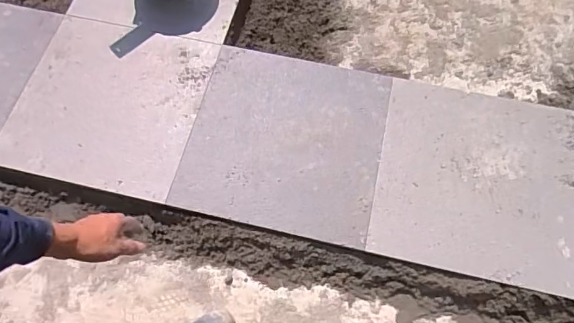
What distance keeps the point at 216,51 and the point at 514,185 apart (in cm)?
109.1

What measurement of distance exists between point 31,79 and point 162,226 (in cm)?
73.2

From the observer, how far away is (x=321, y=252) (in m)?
1.354

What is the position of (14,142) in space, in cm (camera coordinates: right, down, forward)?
(-89.3, -6.4, 148.2)

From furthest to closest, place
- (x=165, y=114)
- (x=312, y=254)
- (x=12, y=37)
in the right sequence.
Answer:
(x=12, y=37)
(x=165, y=114)
(x=312, y=254)

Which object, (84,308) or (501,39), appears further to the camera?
(501,39)

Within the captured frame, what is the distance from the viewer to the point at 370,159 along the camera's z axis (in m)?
1.424

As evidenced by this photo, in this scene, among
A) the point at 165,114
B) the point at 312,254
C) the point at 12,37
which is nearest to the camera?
the point at 312,254

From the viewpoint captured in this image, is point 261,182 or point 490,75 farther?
point 490,75

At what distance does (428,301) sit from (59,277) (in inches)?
43.68

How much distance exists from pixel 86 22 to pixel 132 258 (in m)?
0.920

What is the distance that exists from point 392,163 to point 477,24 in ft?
2.661

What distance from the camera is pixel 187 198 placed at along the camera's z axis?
4.539ft

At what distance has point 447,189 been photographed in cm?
140.9

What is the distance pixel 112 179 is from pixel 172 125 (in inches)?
9.95

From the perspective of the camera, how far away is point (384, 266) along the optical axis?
1.342m

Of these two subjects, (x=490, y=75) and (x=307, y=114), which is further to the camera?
(x=490, y=75)

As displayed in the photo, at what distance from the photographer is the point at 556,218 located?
1374 millimetres

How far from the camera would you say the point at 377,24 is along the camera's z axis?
1.823 metres

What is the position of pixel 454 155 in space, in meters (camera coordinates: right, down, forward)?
(0.534, -0.021, 1.453)

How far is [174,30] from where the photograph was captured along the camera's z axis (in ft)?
5.466

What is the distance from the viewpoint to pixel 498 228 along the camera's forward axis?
136.1 centimetres

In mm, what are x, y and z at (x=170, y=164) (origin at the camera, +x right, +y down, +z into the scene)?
(-367, 10, 1429)
